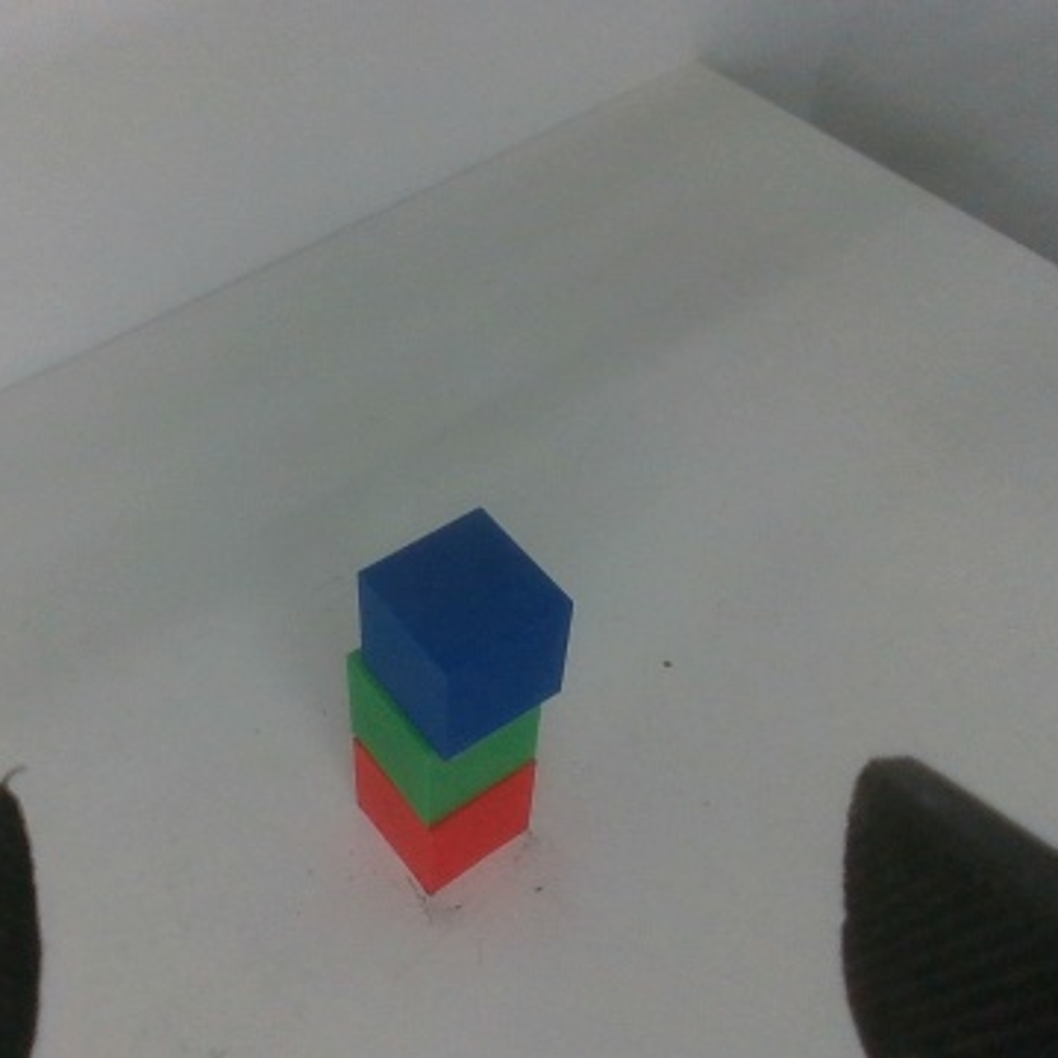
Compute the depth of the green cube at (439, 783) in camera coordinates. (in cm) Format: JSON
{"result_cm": 45.9}

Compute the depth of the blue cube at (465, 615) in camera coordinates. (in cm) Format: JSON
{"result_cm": 41.6}

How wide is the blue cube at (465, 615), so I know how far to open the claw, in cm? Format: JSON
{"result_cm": 6.7}

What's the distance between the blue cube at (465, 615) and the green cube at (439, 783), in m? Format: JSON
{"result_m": 0.075}

